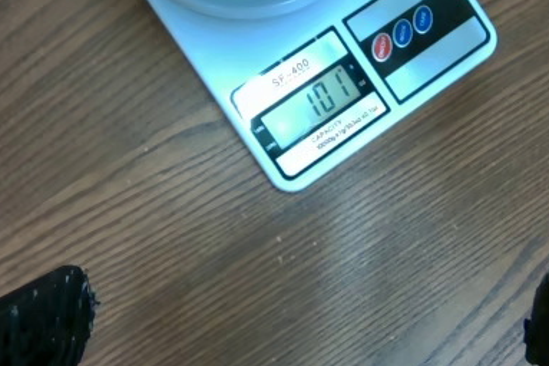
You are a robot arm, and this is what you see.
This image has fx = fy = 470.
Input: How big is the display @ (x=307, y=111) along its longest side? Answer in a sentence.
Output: The real-world length of the display @ (x=307, y=111) comes to approximately 0.051 m.
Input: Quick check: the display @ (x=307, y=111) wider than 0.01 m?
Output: yep
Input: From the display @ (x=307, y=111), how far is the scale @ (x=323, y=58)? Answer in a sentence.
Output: Measured point to point, the display @ (x=307, y=111) and the scale @ (x=323, y=58) are 0.030 m apart.
